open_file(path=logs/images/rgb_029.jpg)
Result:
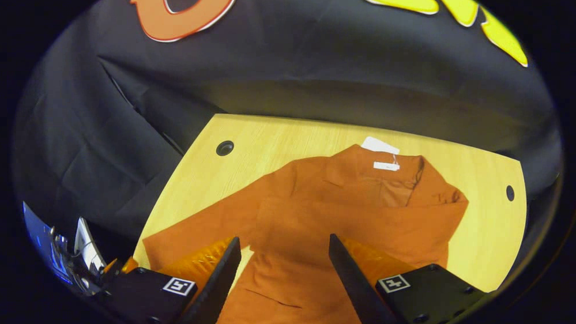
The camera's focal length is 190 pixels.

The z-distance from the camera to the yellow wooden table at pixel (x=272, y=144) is 19.3 inches.
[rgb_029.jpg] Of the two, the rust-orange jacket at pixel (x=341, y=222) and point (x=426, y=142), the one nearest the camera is the rust-orange jacket at pixel (x=341, y=222).
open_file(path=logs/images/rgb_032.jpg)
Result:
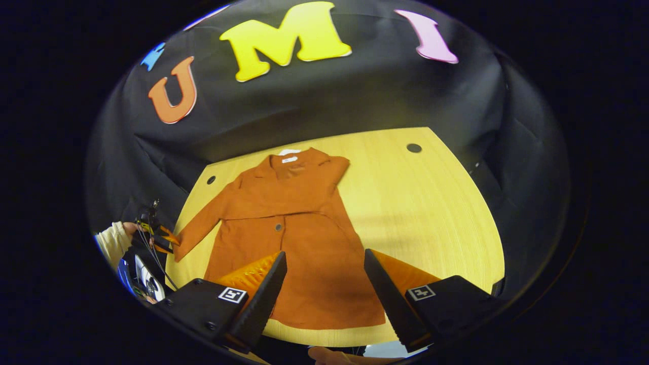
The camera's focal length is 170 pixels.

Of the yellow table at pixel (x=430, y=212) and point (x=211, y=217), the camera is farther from point (x=211, y=217).
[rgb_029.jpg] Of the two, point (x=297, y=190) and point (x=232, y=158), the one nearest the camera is point (x=297, y=190).
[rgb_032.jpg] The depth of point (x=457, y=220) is 11.6 inches.
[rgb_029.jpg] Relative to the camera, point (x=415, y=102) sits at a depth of 11.6 inches.
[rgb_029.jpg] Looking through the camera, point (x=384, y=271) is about 3.1 inches away.
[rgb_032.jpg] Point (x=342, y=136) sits 24.7 inches from the camera.
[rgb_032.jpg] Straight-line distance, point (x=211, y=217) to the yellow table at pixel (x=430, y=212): 26.5 inches.
